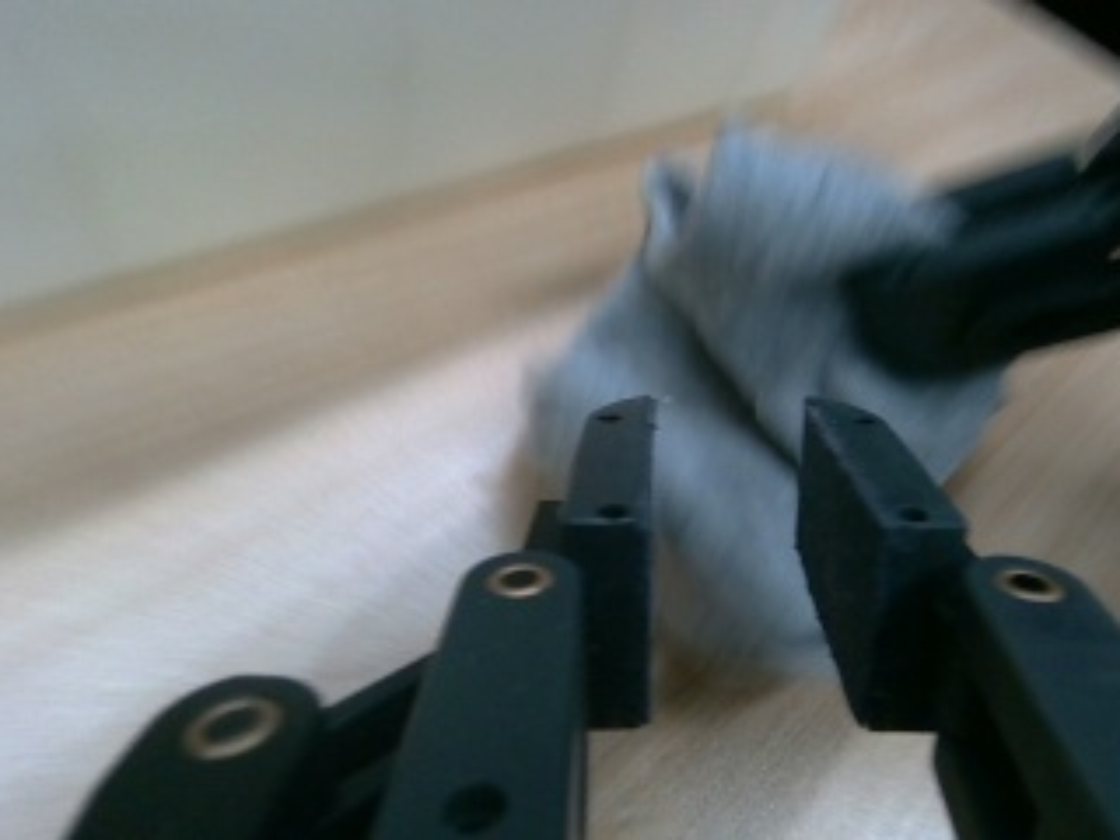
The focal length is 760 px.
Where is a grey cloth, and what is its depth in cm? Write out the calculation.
Location: (712, 334)
Edge pixels: (663, 560), (888, 173)
Size in pixels = sqrt((888 - 663)^2 + (560 - 173)^2) = 448 px
True size: about 7.6 cm
Depth = focal length * true size / size in pixels = 760 * 7.6 / 448 = 12.9 cm
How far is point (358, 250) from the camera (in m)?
0.175
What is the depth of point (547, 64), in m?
0.166
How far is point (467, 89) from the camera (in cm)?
15.6
